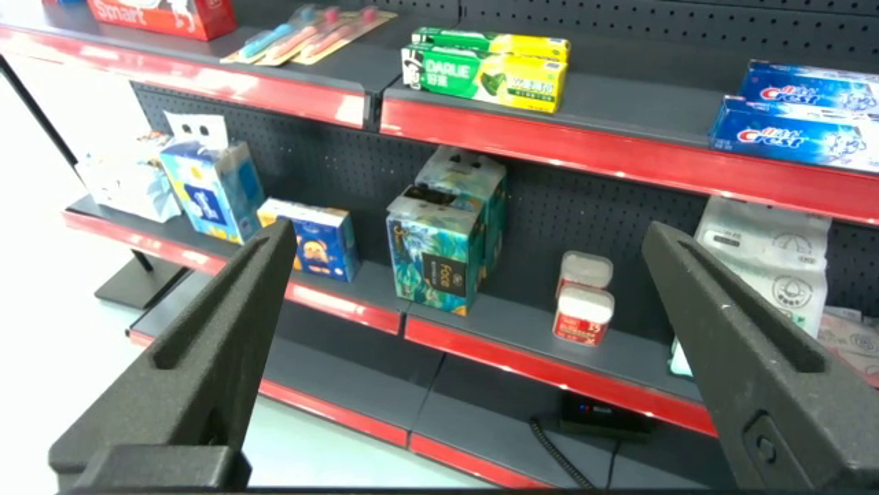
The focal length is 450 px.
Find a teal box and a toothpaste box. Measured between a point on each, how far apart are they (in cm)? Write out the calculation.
Teal box: at (212, 173), depth ≈ 76.5 cm
Toothpaste box: at (779, 131), depth ≈ 39.9 cm
Difference across the image ≈ 69.4 cm
Depth difference = 76.5 − 39.9 = 36.6 cm
Distance = √(difference across the image² + depth difference²) = √(69.4² + 36.6²) = 78.5 cm
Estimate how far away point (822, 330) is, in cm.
69.4
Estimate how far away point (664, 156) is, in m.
0.434
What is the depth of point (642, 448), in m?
0.930
